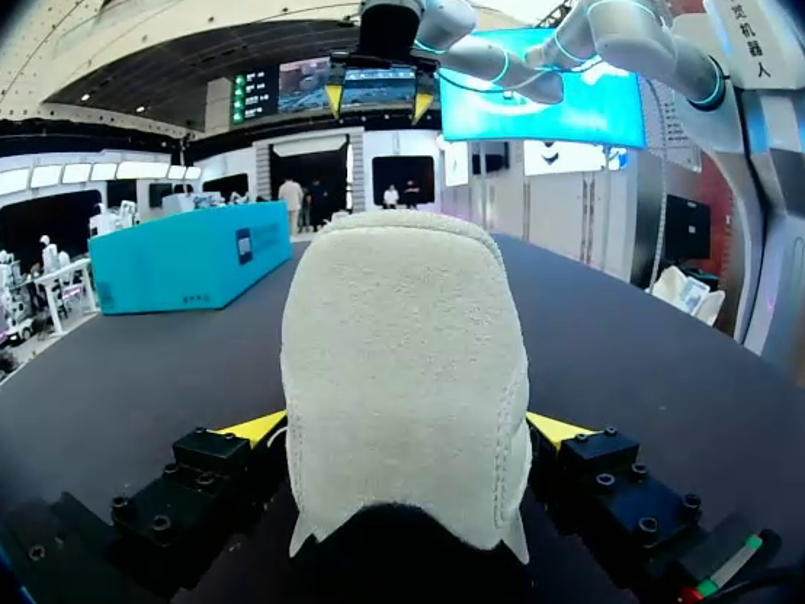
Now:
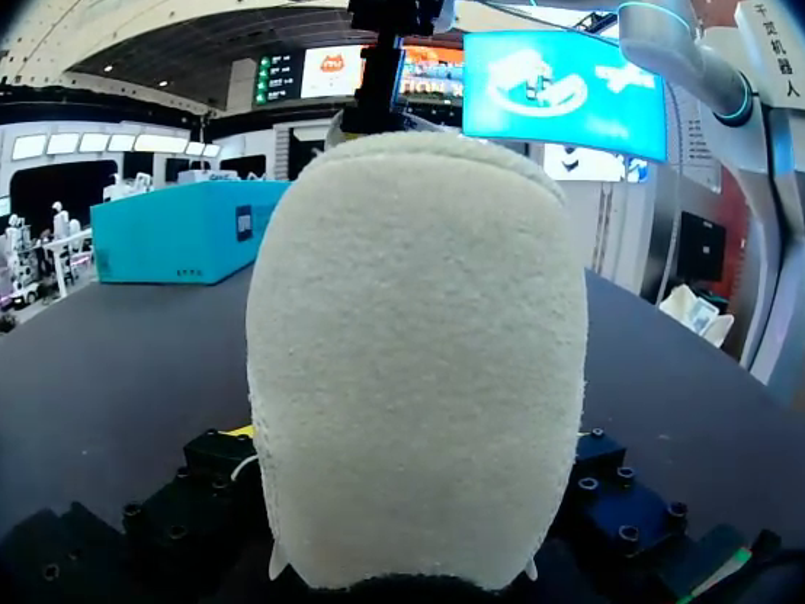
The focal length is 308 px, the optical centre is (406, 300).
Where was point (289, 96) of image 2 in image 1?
[266, 112]
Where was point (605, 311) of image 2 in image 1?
[594, 302]
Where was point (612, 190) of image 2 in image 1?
[594, 180]
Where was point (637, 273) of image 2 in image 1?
[625, 259]
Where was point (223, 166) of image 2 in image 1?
[205, 187]
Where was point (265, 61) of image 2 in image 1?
[239, 79]
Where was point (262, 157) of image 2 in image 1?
[244, 176]
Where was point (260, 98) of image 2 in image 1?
[237, 116]
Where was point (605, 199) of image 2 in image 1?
[587, 189]
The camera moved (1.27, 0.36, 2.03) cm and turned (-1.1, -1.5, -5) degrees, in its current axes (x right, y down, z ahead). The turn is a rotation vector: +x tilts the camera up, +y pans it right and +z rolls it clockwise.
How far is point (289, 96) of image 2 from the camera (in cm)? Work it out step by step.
In image 1: (266, 112)
Lens distortion: too large to triangulate
Depth by eye ≈ 473.7 cm
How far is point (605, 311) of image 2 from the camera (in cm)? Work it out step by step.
In image 1: (594, 302)
Lens distortion: too large to triangulate
Depth by eye ≈ 33.5 cm
